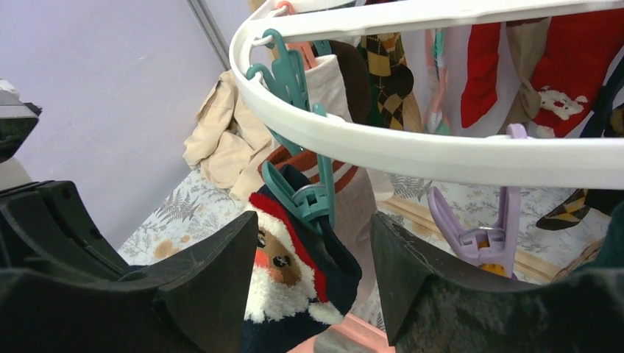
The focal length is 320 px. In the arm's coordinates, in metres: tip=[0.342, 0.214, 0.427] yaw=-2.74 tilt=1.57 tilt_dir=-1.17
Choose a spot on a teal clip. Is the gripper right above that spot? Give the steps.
Teal clip: at (305, 198)
Going straight down, the gripper lands at: (326, 244)
Gap right in the image ≈ -0.007 m
Gap up in the image ≈ 0.018 m
Image right, in the arm's axes = (cos(yaw), sin(yaw)) = (cos(-2.74), sin(-2.74)) = (-0.920, -0.391)
Image up, in the arm's axes = (-sin(yaw), cos(yaw)) = (0.391, -0.920)
Move = gap right × image right + gap up × image up = -0.007 × (-0.920, -0.391) + 0.018 × (0.391, -0.920) = (0.013, -0.014) m
Goal = tip + move = (0.342, 0.214) + (0.013, -0.014) = (0.355, 0.200) m
Distance to move = √(0.013² + (-0.014)²) = 0.019 m
Lined up (within 0.02 m)? 0.019 < 0.02, so yes
